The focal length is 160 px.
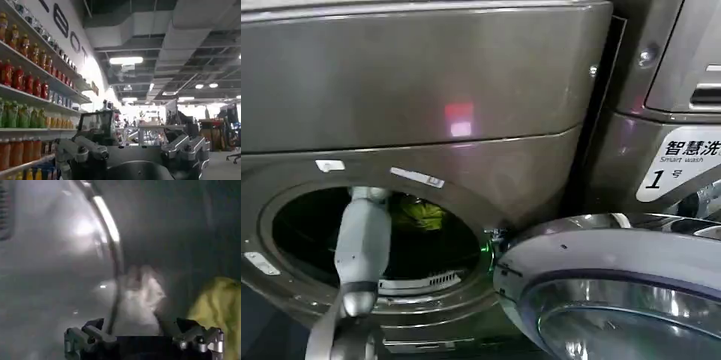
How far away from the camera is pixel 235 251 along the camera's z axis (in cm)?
27.4

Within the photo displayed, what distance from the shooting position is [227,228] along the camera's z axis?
278 mm

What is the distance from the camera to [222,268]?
0.922ft

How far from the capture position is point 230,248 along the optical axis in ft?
0.908

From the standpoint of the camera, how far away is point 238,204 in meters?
0.272
